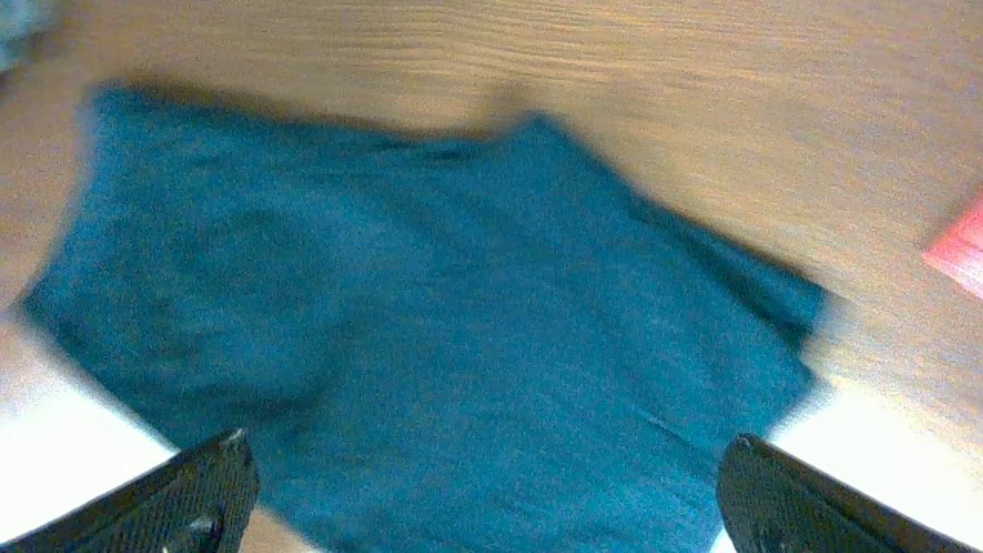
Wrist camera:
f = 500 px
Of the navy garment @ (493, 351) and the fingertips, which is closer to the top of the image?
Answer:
the navy garment @ (493, 351)
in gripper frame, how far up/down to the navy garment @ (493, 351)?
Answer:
0.114 m down
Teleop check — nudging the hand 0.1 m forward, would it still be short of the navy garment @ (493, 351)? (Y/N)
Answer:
Y
